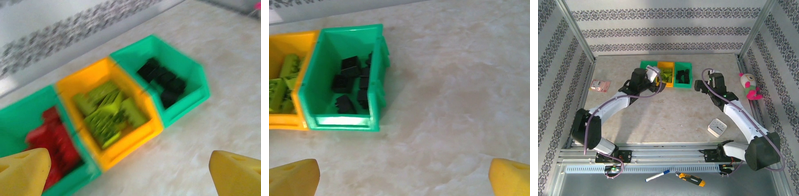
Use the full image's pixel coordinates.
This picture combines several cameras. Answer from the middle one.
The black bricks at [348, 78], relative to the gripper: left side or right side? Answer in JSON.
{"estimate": "left"}

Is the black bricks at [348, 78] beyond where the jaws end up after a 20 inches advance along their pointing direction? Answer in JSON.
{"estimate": false}

